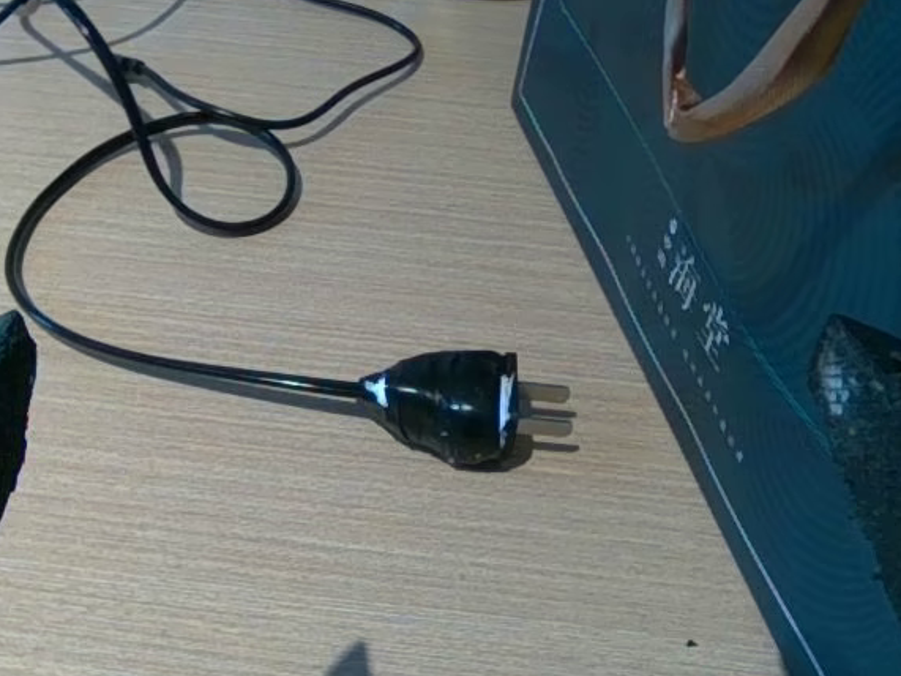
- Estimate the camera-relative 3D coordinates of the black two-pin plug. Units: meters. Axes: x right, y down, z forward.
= (0.029, 0.006, 0.289)
